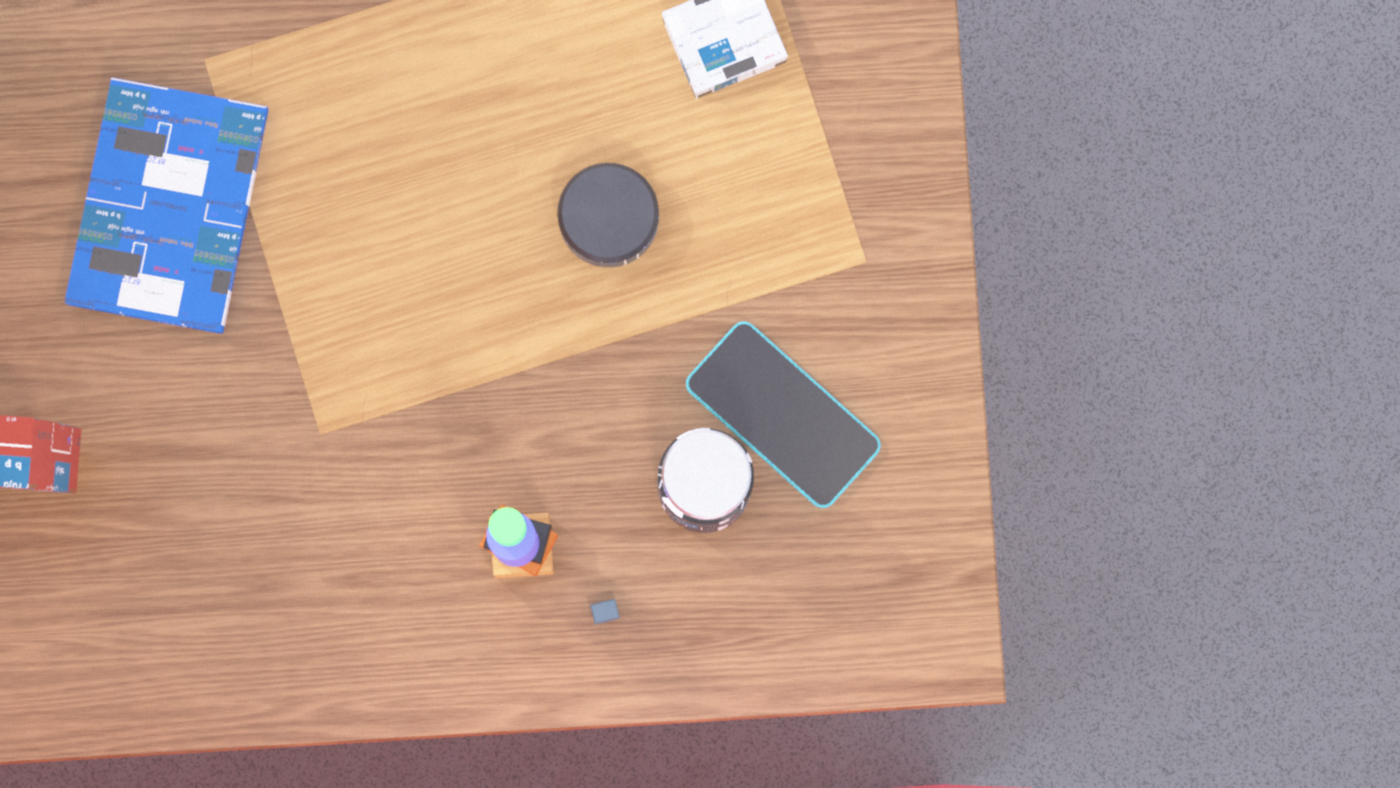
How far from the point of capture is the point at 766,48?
2.89m

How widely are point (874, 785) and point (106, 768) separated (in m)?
0.82

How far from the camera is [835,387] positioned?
2.89m

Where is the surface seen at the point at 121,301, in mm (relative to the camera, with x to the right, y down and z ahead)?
(-485, -77, 2879)

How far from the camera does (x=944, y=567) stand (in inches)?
113.29

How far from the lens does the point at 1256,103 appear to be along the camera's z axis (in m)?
3.75

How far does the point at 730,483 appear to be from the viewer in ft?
9.06

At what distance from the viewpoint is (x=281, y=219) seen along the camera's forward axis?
290.1 cm

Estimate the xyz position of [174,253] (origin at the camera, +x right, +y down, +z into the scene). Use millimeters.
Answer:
(-441, -118, 2884)

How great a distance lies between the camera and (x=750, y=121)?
2916 millimetres

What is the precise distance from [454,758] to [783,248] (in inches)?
38.22

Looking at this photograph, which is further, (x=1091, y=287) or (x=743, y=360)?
(x=1091, y=287)

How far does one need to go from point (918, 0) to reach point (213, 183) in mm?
617

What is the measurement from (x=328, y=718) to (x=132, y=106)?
0.54 metres

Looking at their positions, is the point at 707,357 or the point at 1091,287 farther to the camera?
the point at 1091,287

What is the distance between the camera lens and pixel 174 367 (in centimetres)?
288.8
